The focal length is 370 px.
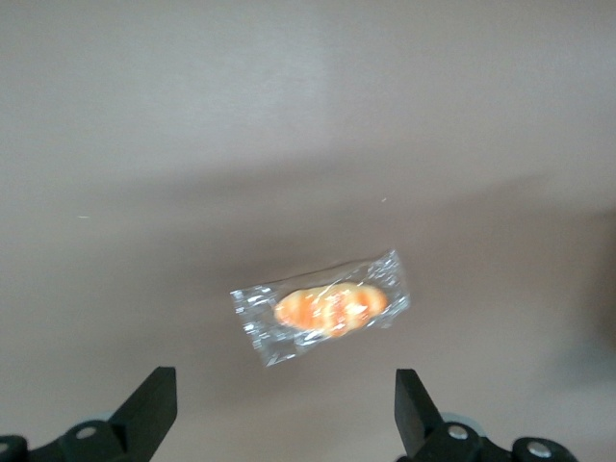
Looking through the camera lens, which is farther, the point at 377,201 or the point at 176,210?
the point at 377,201

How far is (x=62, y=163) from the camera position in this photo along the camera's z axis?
0.39m

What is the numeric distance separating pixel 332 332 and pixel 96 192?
325mm

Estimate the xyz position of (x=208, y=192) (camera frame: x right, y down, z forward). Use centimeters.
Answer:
(-11.5, -5.0, 42.0)

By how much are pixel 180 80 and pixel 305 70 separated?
0.428 feet

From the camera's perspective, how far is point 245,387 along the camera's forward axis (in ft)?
1.66

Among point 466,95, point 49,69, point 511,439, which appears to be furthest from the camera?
point 511,439

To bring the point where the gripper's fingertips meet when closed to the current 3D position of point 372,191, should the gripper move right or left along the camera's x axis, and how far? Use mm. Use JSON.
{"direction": "right", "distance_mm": 85}

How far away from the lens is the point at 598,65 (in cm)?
43.8

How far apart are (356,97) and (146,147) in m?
0.23

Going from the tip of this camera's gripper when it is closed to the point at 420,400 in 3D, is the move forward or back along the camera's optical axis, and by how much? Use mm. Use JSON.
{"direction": "back", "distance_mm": 43}

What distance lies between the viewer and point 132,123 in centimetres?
38.7

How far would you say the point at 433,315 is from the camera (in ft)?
1.68

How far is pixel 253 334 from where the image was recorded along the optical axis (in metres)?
0.48

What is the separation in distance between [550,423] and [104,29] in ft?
2.68

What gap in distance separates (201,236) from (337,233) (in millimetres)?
161

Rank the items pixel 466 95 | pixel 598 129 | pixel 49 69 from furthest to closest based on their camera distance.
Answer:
pixel 598 129
pixel 466 95
pixel 49 69

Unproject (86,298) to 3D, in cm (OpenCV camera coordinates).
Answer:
(-26.4, 7.4, 43.7)

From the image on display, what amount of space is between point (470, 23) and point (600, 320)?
470 millimetres

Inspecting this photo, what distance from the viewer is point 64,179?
0.39 m

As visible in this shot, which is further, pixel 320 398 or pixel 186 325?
pixel 320 398

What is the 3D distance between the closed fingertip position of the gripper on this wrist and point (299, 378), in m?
0.38

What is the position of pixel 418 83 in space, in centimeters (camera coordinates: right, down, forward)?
(12.1, -17.1, 41.7)

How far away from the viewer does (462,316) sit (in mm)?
519

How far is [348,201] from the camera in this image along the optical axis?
446 millimetres

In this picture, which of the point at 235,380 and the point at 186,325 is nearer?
the point at 186,325

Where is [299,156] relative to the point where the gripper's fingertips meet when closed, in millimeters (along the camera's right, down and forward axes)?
(0, -142, 259)
